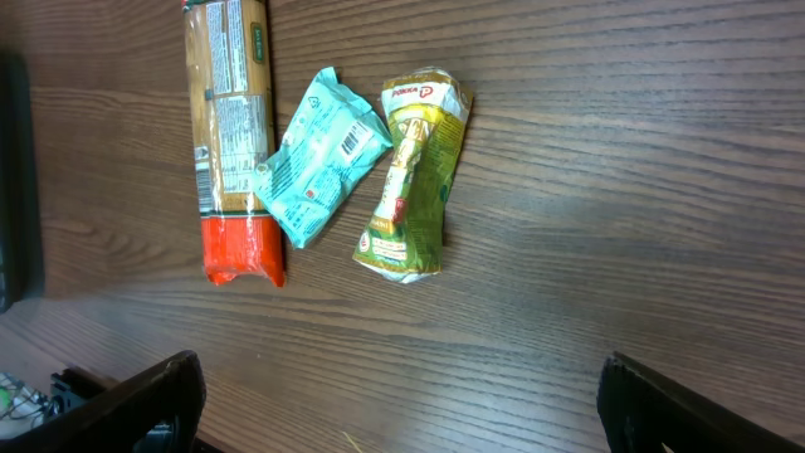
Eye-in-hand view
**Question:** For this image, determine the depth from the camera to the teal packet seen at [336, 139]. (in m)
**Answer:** 0.308 m

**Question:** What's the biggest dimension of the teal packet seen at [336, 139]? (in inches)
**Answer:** 4.5 in

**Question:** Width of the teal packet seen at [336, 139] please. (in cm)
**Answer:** 7.1 cm

